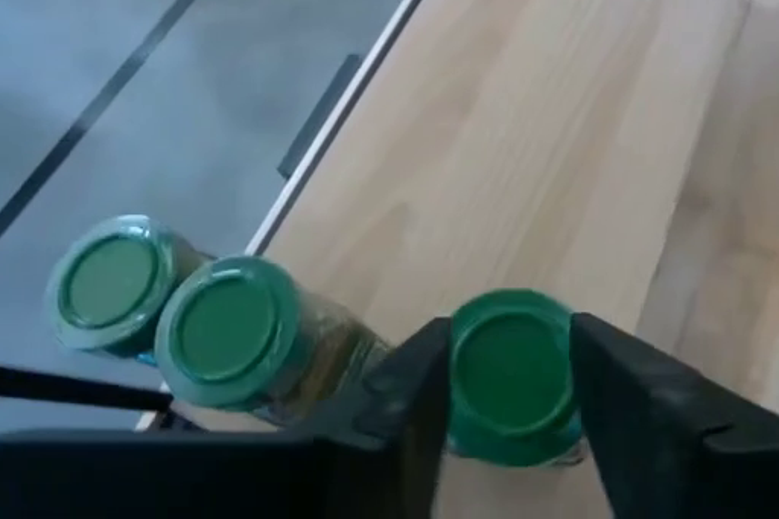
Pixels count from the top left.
Q: distance from camera to the green-lidded spice jar at pixel (262, 346)? Report lengths in centimeters. Digits only.
A: 13.7
Q: need width of the green lid at pixel (232, 346)
Report lengths in centimeters. Digits only.
A: 4.3
Q: From where this photo was taken, how far away is the green lid at pixel (232, 346)? Report lengths in centimeters. Digits only.
A: 13.9
